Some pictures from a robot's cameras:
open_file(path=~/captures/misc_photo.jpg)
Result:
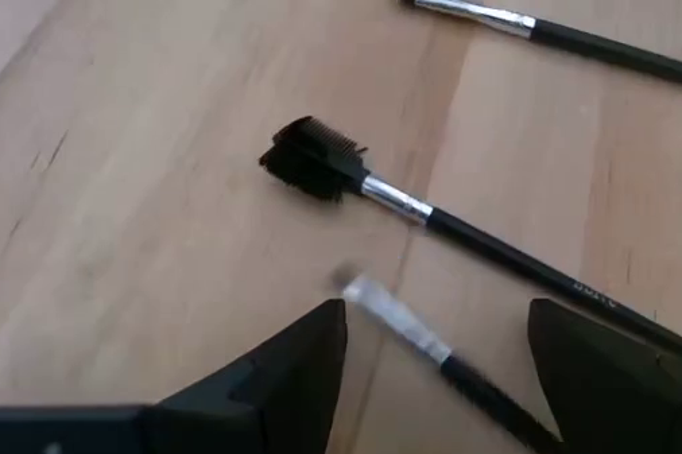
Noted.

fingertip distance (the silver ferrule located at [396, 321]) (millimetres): 15
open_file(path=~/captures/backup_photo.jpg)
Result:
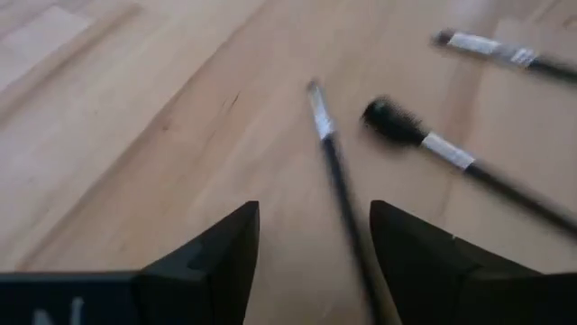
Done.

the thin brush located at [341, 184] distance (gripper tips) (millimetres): 27
